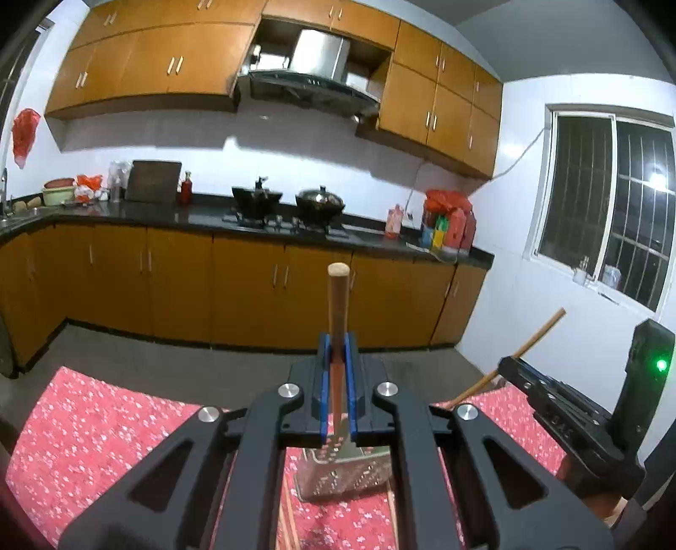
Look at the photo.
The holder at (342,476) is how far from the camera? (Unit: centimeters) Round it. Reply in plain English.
In this image, the depth of the holder at (342,476) is roughly 24 cm.

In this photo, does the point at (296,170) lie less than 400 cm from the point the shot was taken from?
yes

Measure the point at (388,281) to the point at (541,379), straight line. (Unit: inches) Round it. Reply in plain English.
The point at (541,379) lies at a distance from the point at (388,281) of about 56 in.

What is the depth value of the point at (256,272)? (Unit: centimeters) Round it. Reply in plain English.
Looking through the camera, the point at (256,272) is about 132 cm away.

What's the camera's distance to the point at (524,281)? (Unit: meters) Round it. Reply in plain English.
The z-distance from the camera to the point at (524,281) is 1.49 m.

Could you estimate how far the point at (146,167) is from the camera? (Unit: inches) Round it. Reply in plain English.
The camera sees the point at (146,167) at a depth of 52 in.

